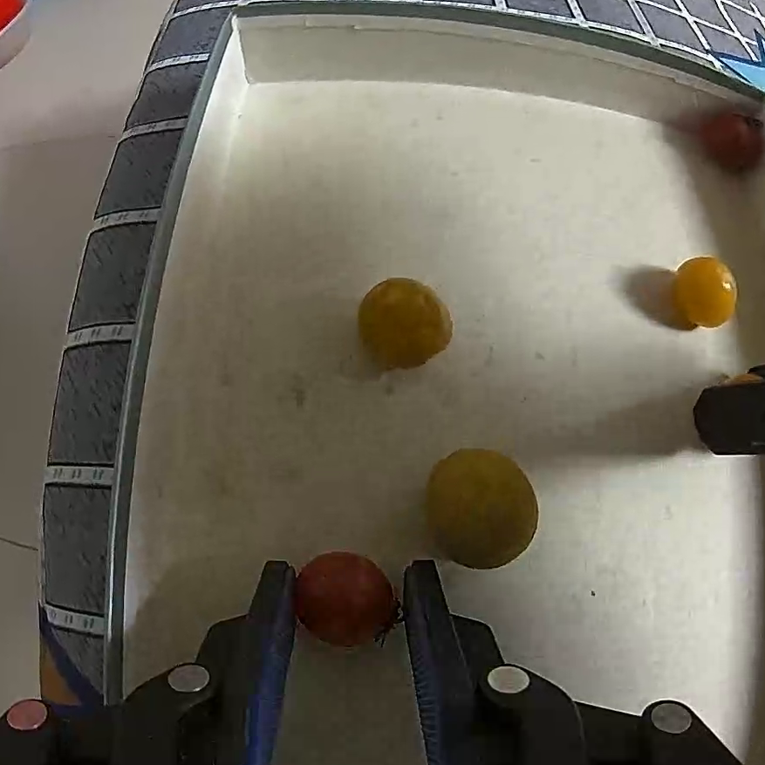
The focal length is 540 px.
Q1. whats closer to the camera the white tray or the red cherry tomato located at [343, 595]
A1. the red cherry tomato

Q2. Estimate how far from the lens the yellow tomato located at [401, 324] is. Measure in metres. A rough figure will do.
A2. roughly 0.13 m

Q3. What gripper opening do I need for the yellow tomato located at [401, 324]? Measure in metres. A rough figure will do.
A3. roughly 0.02 m

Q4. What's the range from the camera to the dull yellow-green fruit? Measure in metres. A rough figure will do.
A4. roughly 0.11 m

